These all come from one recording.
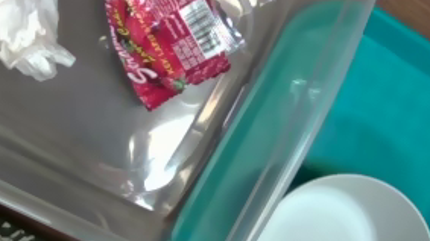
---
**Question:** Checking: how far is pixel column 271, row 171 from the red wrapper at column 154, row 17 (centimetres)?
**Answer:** 11.7

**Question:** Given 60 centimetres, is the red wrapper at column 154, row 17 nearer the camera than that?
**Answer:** Yes

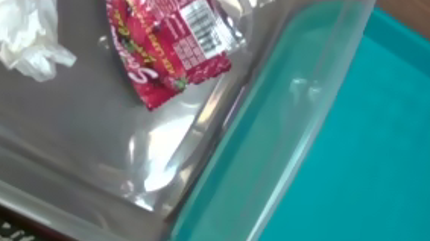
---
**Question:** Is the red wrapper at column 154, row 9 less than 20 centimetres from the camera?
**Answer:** No

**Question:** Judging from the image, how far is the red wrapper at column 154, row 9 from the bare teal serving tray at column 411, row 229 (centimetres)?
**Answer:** 23.6

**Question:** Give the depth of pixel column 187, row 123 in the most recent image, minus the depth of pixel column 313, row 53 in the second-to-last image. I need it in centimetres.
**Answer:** 7.3

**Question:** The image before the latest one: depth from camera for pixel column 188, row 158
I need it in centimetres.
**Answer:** 31.7

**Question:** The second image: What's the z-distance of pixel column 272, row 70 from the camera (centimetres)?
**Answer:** 31.8

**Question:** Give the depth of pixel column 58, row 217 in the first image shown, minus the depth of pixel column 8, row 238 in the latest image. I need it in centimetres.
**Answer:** -8.0

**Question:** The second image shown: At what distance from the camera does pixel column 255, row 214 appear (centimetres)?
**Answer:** 22.0

